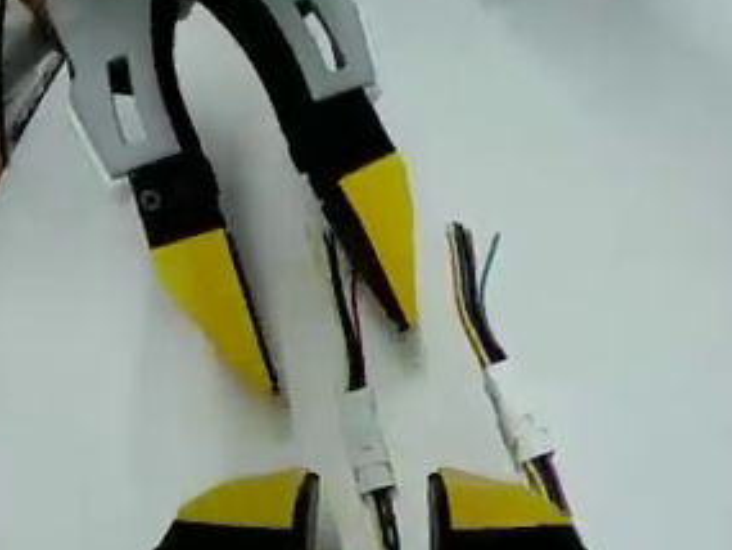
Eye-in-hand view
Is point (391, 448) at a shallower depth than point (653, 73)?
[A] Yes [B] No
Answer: [A]
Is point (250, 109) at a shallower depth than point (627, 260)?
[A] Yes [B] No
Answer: [B]
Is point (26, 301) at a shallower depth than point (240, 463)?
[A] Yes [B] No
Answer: [B]
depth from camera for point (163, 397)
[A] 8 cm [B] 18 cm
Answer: [B]
